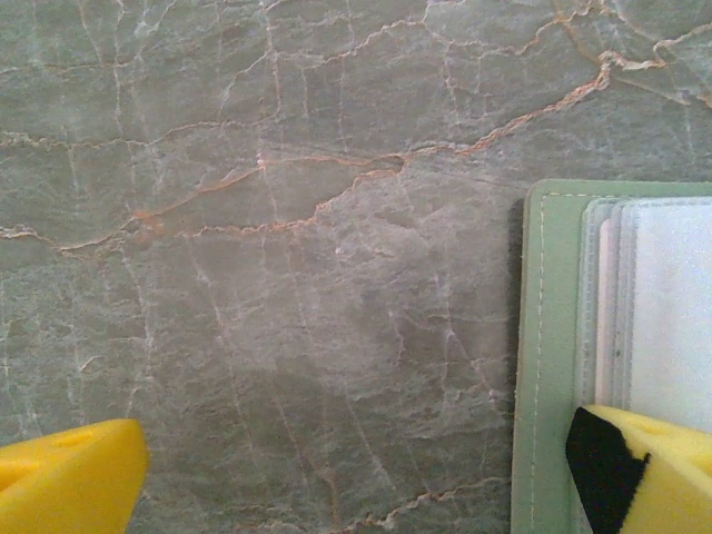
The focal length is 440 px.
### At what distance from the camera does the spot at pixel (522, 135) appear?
10.6 cm

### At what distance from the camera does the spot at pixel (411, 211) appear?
10.9 cm

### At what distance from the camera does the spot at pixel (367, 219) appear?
11.0 cm

